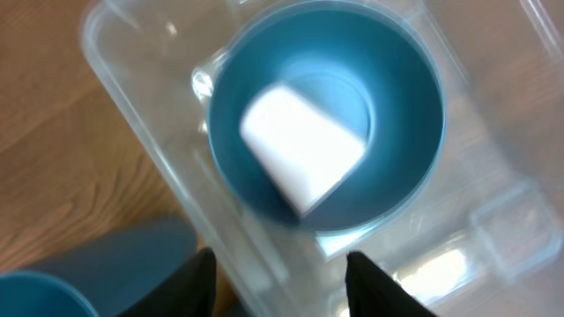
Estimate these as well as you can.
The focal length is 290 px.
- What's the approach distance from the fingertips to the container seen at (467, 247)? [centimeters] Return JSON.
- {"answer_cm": 15.9}
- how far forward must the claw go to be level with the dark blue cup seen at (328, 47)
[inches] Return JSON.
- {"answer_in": 7.2}
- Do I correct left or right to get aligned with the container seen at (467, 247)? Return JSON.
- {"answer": "right"}
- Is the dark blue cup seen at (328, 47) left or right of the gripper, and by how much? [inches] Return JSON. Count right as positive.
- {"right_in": 1.5}
